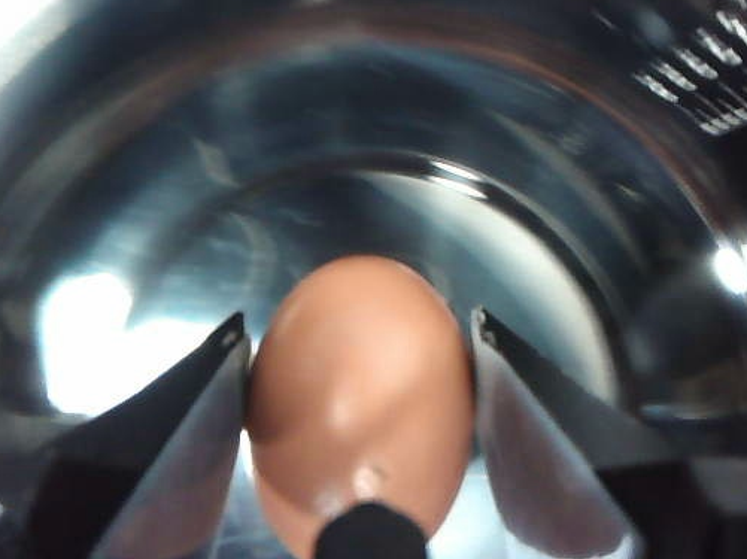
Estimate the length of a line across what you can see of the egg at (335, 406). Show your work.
Physical span ≈ 3.9 cm
Edges: (247, 419), (471, 387)
Span in pixels = √((471 - 247)² + (419 - 387)²) = 226 px
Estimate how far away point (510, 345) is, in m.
0.115
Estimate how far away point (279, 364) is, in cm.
11.4
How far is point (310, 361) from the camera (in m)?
0.110
